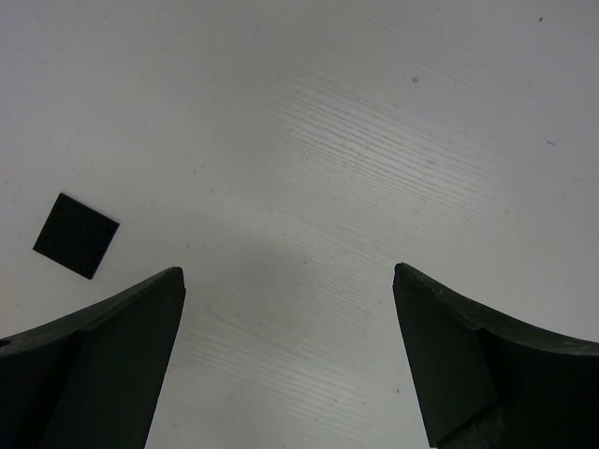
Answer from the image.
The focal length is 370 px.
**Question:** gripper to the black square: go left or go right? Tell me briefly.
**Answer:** Left, I think.

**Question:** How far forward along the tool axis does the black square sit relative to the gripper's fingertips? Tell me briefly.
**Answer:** Around 87 mm forward.

